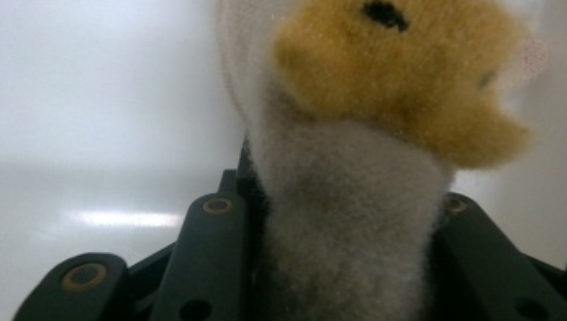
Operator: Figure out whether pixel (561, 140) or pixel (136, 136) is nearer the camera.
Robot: Pixel (136, 136)
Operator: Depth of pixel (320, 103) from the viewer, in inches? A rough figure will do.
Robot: 3 inches
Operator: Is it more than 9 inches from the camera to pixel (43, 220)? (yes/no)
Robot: No
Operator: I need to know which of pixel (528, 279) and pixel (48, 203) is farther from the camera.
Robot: Pixel (48, 203)
